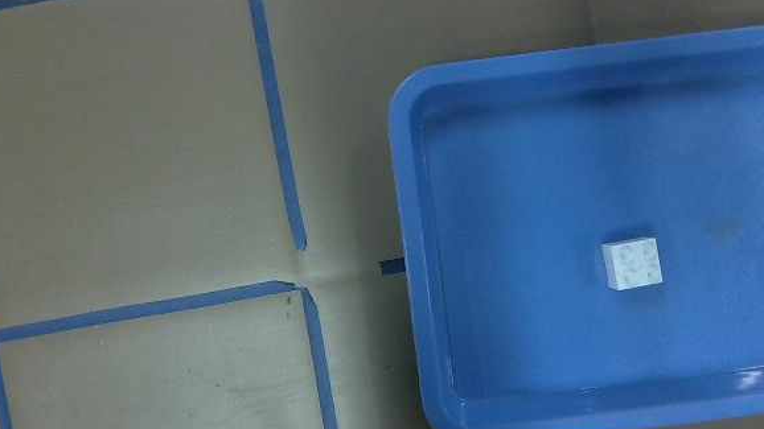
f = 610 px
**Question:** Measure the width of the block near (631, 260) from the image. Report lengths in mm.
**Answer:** roughly 37 millimeters

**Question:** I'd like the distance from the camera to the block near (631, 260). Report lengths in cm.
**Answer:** roughly 42.9 centimeters

